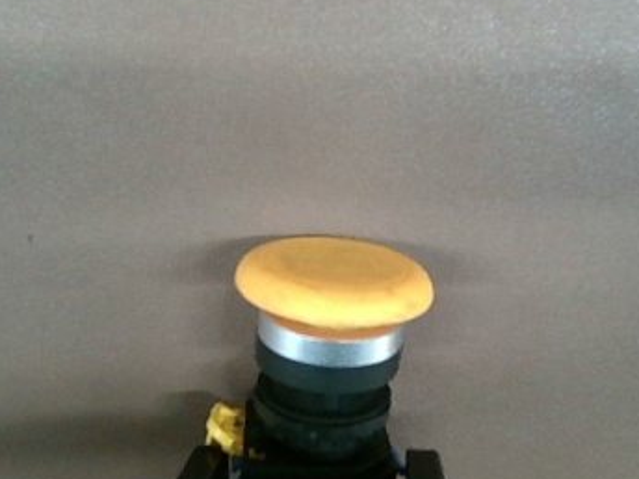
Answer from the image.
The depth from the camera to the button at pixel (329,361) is five inches.
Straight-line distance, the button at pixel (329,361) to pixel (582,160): three inches.
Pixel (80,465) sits seven inches from the camera.
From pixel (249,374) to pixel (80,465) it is two inches.
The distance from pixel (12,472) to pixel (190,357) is two inches.
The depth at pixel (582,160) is six inches.
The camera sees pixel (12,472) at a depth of seven inches.
